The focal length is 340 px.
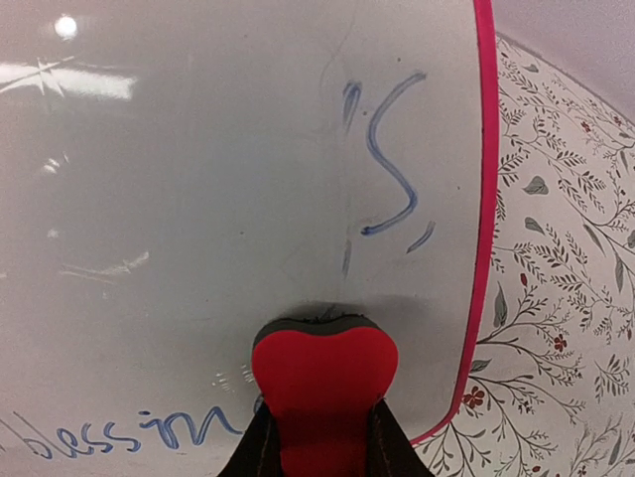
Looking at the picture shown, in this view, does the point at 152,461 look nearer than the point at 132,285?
No

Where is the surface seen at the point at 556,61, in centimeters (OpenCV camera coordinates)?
(31.0, -23.0, 32.6)

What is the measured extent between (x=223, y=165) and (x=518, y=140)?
0.29 metres

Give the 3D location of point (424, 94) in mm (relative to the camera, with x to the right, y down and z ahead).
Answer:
(26, -35, 77)

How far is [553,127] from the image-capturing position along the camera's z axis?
0.28m

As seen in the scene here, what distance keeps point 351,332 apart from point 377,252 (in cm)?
2.4

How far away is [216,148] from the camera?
0.233 feet

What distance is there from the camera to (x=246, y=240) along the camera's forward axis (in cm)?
8.3

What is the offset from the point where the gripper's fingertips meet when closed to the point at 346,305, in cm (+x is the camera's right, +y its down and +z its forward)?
(0.7, -3.2, 0.6)

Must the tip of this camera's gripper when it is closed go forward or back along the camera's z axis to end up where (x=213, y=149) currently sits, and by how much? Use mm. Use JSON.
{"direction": "back", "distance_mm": 22}

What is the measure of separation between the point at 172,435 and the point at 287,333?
0.265ft

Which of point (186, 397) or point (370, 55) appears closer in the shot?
point (370, 55)

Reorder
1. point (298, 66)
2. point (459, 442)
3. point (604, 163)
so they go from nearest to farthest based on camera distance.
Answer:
point (298, 66) < point (459, 442) < point (604, 163)

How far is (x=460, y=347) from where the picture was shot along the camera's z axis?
12.6cm

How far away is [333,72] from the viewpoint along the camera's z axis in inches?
2.74

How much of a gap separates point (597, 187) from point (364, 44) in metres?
0.34

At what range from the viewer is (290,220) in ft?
0.27

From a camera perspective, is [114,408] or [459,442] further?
[459,442]

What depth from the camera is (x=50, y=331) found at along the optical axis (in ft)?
0.26

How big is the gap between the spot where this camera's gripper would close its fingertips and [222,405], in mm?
40

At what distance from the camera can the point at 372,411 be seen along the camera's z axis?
8.0 cm

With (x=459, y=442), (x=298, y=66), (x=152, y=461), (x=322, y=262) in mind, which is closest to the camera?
(x=298, y=66)

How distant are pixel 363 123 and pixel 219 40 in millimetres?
38

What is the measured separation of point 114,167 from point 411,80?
0.07 metres

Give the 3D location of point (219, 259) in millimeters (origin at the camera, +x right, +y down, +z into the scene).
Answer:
(-25, 6, 83)

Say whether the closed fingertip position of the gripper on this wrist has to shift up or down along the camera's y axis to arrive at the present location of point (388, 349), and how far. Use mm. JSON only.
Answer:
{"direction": "up", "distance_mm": 24}

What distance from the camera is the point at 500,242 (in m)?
0.23
